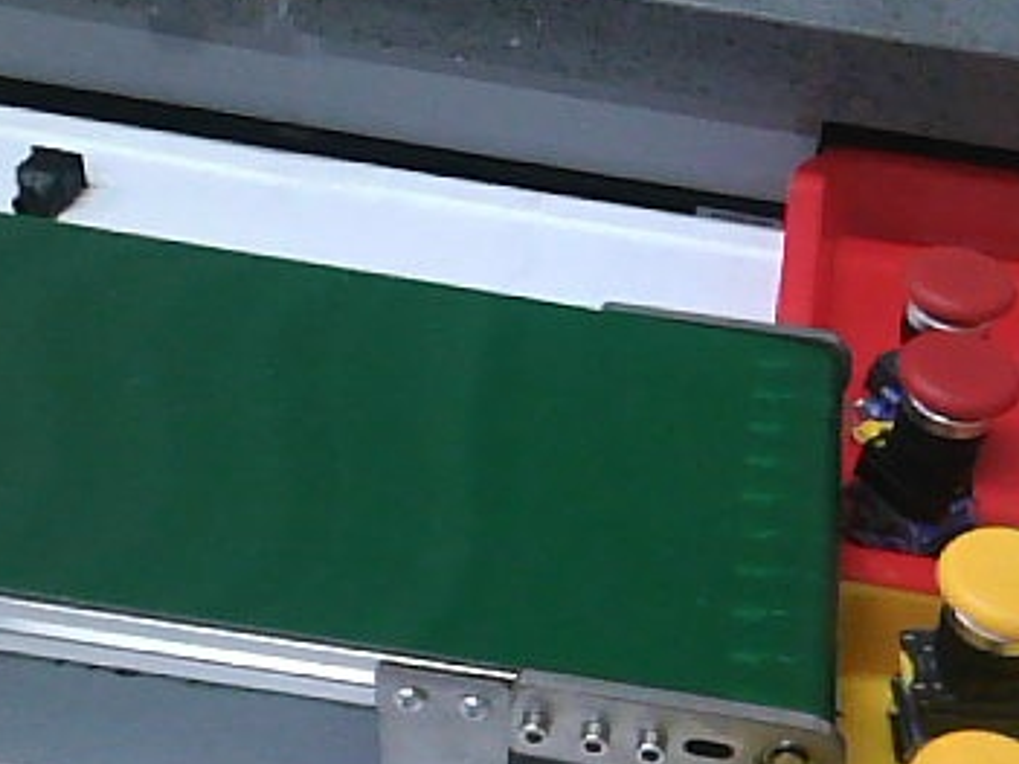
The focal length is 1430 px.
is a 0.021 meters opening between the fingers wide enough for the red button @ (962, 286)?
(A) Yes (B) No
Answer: B
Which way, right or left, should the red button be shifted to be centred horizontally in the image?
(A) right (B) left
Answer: B
